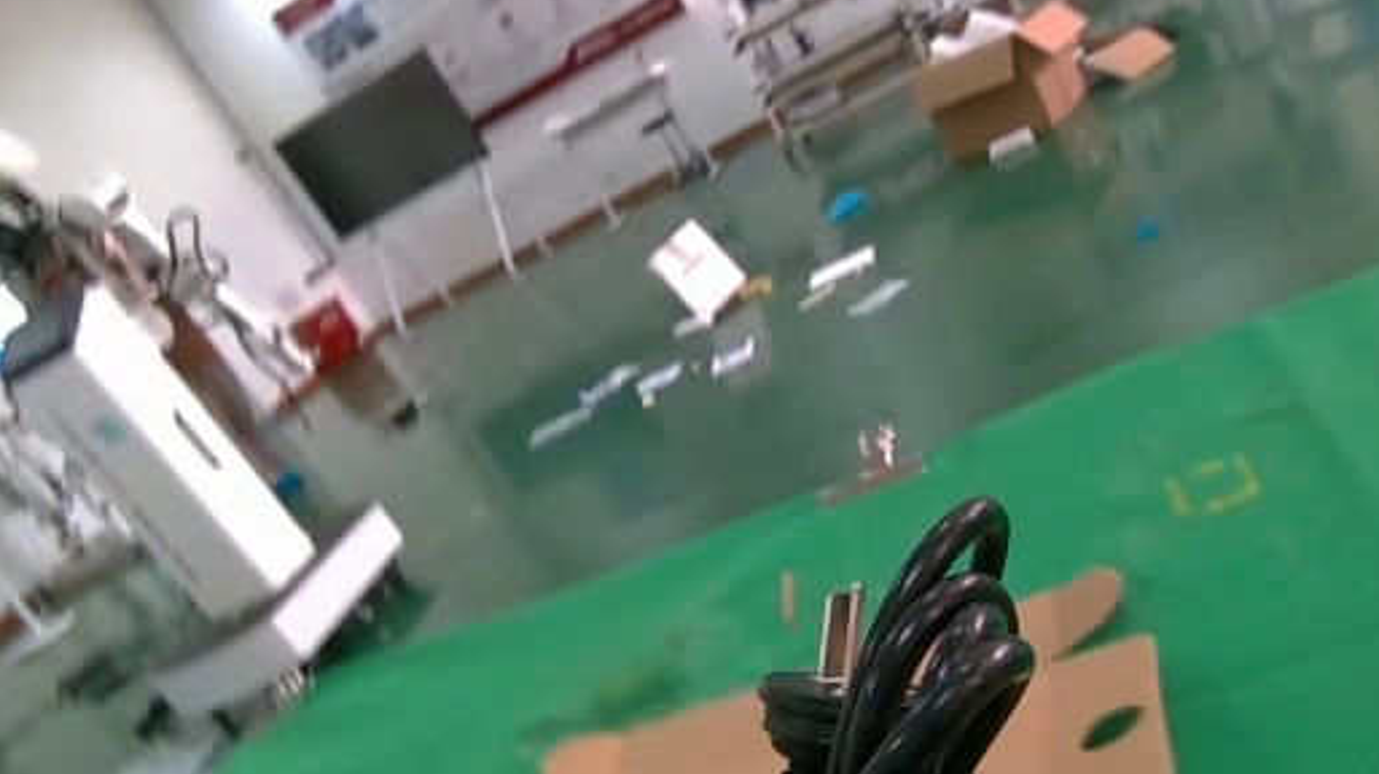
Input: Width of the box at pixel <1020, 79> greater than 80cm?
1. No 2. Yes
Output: 1. No
